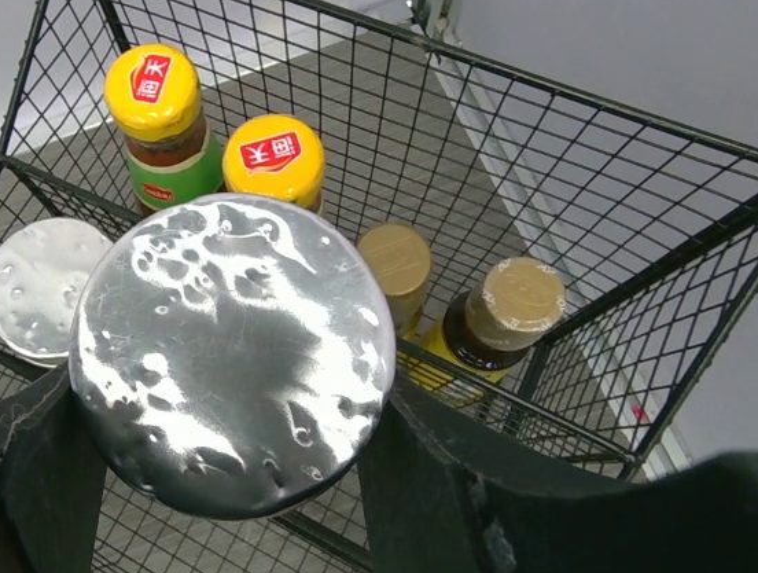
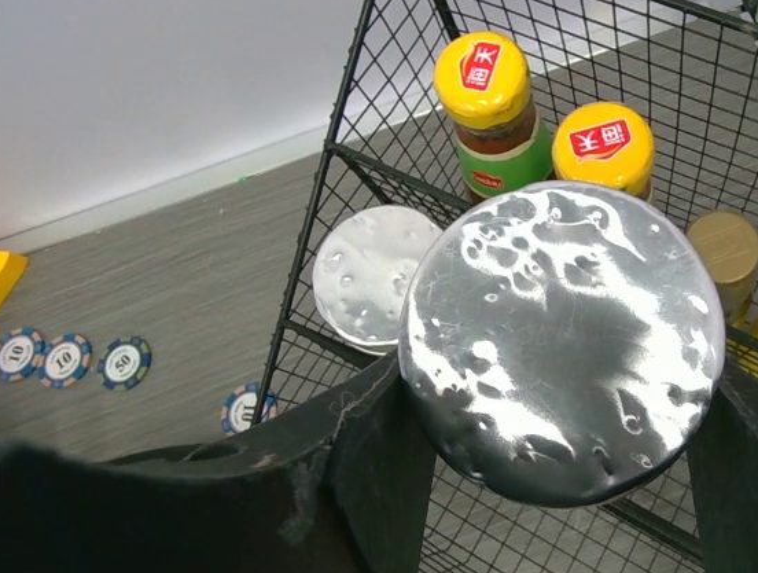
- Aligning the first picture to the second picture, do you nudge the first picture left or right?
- Right.
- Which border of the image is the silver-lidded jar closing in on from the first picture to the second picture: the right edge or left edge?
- Right edge.
